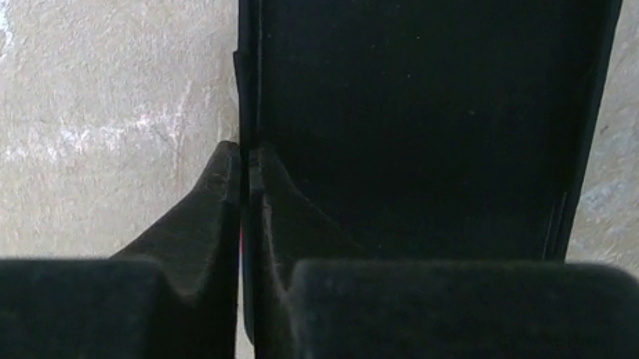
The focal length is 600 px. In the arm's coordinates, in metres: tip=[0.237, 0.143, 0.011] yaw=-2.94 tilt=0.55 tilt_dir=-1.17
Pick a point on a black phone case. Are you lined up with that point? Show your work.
Black phone case: at (421, 58)
Where the gripper would land: (247, 145)
Gap right in the picture ≈ 0.041 m
Gap up in the picture ≈ 0.026 m
Picture right, in the arm's axes = (cos(yaw), sin(yaw)) = (cos(-2.94), sin(-2.94)) = (-0.980, -0.200)
Picture up, in the arm's axes = (-sin(yaw), cos(yaw)) = (0.200, -0.980)
Move = gap right × picture right + gap up × picture up = 0.041 × (-0.980, -0.200) + 0.026 × (0.200, -0.980) = (-0.035, -0.034) m
New position = tip + move = (0.237, 0.143) + (-0.035, -0.034) = (0.202, 0.109) m
Length of the move = √((-0.035)² + (-0.034)²) = 0.049 m
Lined up (within 0.02 m)? 0.049 ≥ 0.02, so no
